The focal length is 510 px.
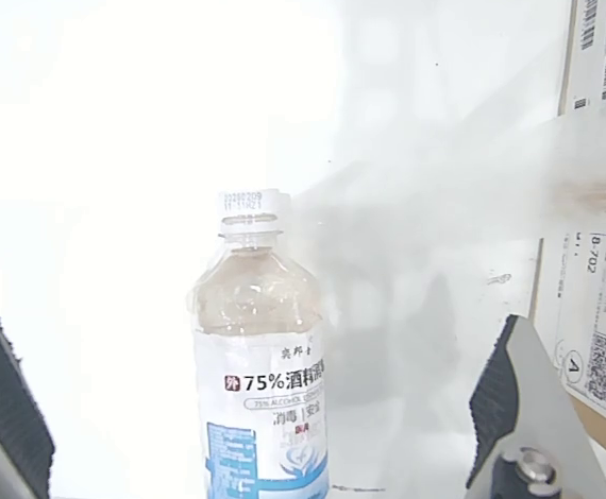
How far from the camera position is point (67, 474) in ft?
0.945

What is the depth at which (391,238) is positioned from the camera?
0.928 ft

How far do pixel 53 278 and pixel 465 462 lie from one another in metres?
0.263

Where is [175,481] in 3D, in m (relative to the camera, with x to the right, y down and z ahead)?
(-0.077, 0.142, 0.293)

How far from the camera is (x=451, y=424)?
29.7 centimetres

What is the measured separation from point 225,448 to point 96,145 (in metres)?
0.171

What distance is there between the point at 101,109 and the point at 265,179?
94 mm

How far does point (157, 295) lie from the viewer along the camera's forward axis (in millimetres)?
279

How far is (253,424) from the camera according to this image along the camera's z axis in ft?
0.690

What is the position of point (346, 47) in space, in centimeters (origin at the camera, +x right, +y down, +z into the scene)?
(2.1, -10.2, 27.0)

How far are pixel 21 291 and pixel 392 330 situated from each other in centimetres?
21.3

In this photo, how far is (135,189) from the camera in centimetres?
27.1

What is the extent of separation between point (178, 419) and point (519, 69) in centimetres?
26.5

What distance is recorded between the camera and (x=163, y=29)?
26.3cm

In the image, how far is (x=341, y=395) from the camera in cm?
29.2

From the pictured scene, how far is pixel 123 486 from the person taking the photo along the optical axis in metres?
0.292

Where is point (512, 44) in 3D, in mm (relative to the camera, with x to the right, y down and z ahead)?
(105, -103, 275)

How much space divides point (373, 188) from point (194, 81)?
11.0cm
